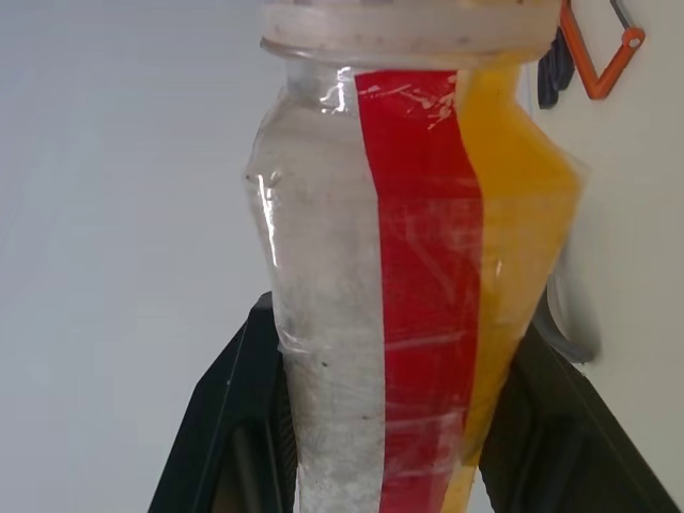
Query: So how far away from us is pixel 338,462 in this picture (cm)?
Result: 7.2 cm
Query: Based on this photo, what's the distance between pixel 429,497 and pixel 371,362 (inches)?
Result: 1.2 in
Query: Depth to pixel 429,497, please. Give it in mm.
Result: 74 mm
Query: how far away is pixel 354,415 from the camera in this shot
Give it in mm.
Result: 67 mm
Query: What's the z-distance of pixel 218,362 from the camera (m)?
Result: 0.068 m
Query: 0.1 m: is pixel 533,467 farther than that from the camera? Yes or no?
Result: no
